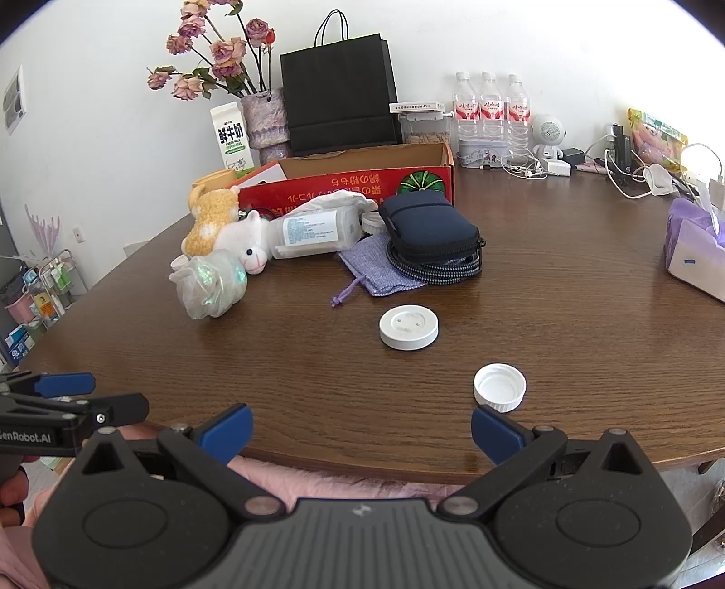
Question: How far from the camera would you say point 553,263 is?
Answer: about 288 millimeters

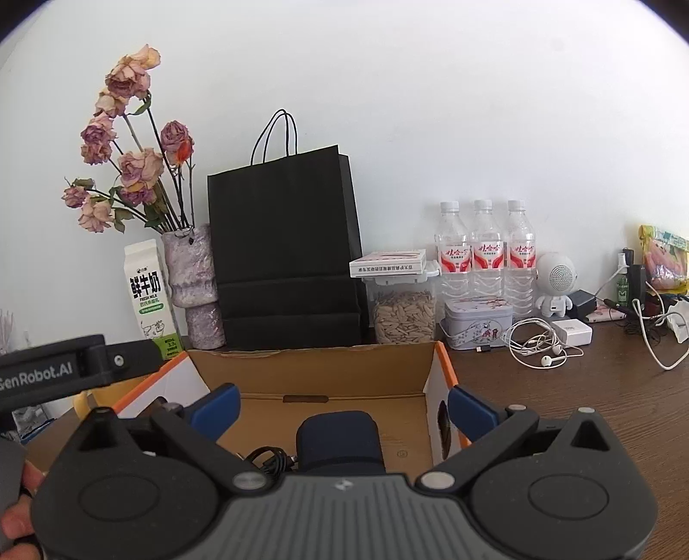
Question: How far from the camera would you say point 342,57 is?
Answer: about 480 millimeters

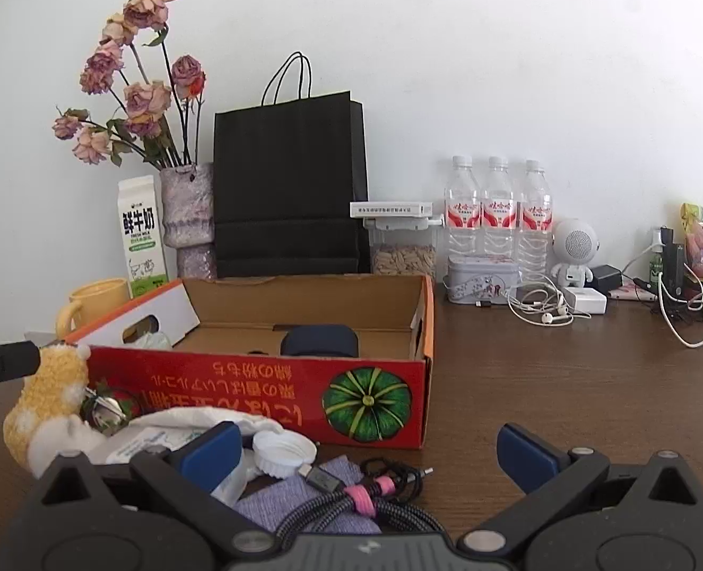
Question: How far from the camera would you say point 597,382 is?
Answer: about 320 millimeters

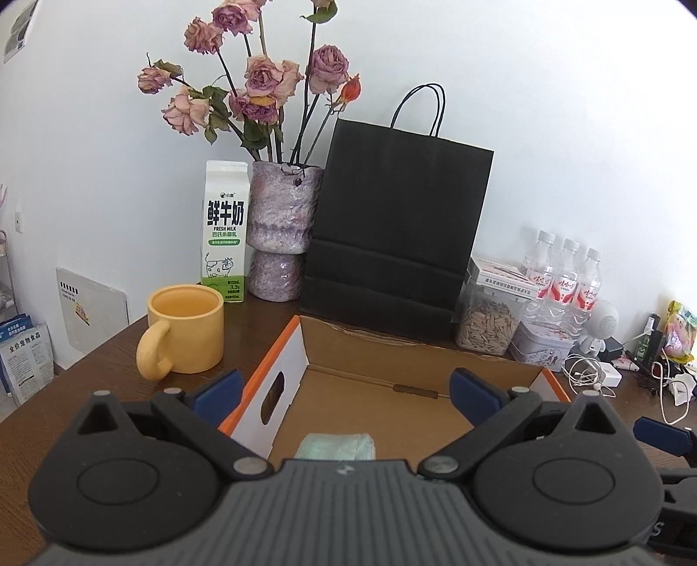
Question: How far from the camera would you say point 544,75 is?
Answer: about 442 millimeters

